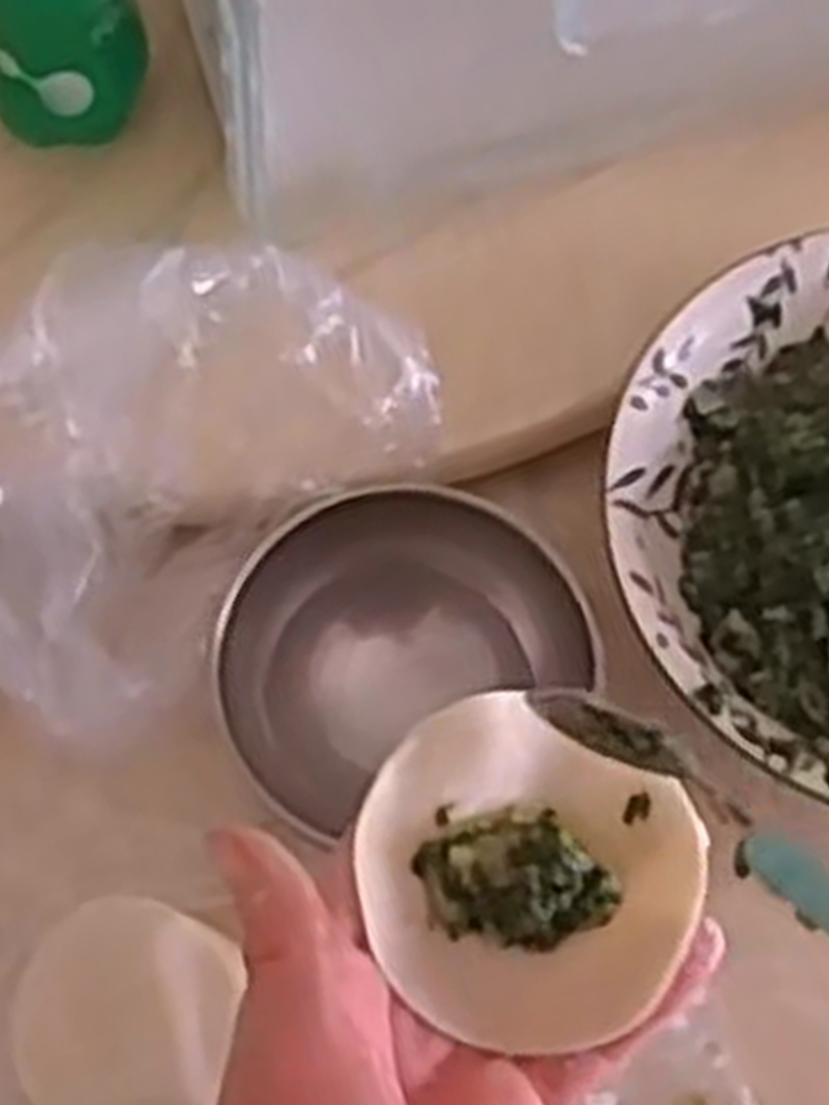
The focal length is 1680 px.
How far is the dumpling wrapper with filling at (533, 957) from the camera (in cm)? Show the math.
Edge pixels: (524, 694), (524, 1060)
Physical span ≈ 8.1 cm
Apparent span = 1060 - 694 = 366 px
Depth = focal length · physical span / apparent span = 1680 · 8.1 / 366 = 37.2 cm
